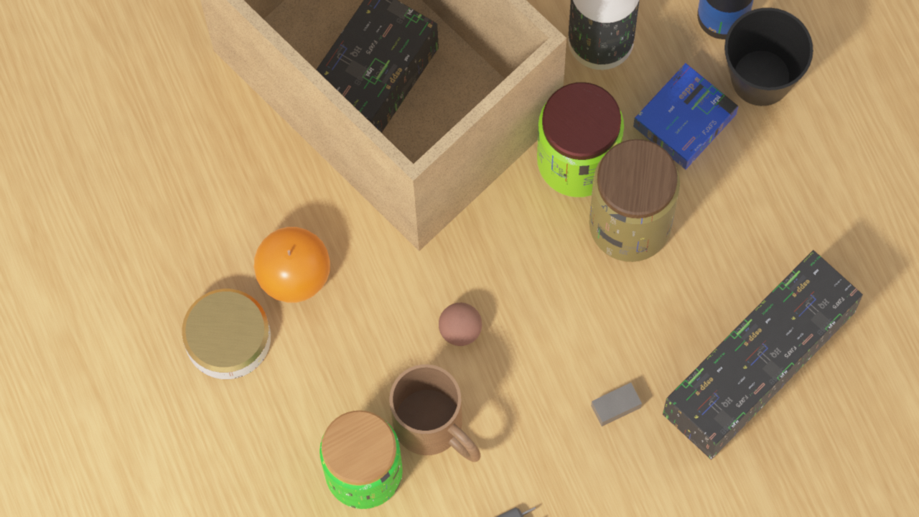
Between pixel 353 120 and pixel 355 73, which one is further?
pixel 355 73

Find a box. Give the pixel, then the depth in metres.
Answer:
(686, 115), 2.819 metres

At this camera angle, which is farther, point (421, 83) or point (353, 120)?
point (421, 83)

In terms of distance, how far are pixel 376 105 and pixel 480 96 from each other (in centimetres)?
12.8

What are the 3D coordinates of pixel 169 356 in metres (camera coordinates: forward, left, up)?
(2.781, 0.286, -0.097)

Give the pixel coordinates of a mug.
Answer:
(429, 413)

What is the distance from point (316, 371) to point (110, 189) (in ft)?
0.926

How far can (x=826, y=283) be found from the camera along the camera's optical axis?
107.27 inches

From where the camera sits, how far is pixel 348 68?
2.790 metres

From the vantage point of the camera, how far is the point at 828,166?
283.1 centimetres

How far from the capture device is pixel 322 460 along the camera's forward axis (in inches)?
104.43

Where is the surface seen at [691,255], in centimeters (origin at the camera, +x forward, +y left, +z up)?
(280.5, -23.1, 0.3)

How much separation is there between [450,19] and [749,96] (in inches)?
12.26

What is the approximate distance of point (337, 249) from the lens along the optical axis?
281.1cm

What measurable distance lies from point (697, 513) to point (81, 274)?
0.653 metres

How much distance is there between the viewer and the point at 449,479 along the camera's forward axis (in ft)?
8.994

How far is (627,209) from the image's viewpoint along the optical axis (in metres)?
2.663

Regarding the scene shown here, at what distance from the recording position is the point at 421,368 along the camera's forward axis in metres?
2.683

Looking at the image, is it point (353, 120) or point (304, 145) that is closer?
point (353, 120)
